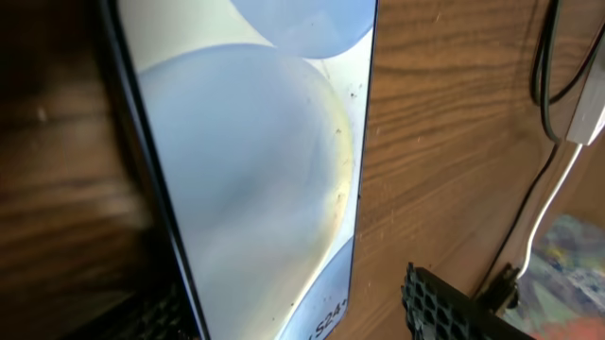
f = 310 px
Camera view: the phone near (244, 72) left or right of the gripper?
Left
